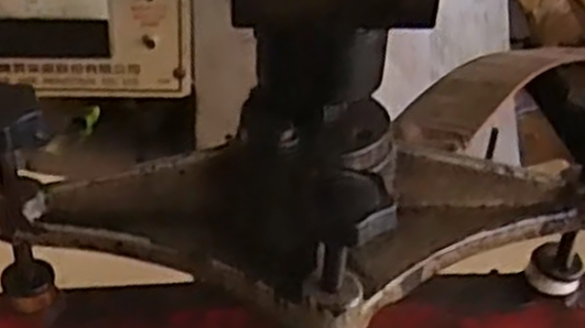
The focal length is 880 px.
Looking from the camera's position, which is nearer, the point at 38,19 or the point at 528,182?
the point at 528,182

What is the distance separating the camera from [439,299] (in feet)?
1.28

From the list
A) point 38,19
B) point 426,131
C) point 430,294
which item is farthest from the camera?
point 38,19

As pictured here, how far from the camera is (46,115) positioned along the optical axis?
27.91 inches

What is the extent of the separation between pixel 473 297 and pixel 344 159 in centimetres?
11.2

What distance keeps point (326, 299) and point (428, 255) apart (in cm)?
6.2

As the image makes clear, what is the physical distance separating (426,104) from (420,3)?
0.20 metres

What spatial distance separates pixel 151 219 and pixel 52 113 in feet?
1.29

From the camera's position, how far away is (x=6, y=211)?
0.35 meters

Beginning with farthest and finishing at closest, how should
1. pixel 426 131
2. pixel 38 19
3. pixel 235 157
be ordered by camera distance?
pixel 38 19 → pixel 426 131 → pixel 235 157

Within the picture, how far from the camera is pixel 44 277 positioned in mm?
378

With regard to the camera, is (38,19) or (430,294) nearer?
(430,294)

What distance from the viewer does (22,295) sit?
0.38 meters

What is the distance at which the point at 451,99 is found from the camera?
49.4 centimetres

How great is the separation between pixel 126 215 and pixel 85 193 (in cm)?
1.8

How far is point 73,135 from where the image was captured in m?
0.70

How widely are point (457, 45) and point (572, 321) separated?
0.40 meters

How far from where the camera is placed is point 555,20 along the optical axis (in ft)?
2.64

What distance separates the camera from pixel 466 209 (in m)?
0.37

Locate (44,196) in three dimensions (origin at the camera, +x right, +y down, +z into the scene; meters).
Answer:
(-0.099, 0.013, 0.350)

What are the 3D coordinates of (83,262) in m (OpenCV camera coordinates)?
(-0.091, 0.043, 0.384)

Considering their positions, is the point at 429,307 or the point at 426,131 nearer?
the point at 429,307

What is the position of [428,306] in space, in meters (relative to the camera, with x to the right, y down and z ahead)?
(0.060, 0.063, 0.388)
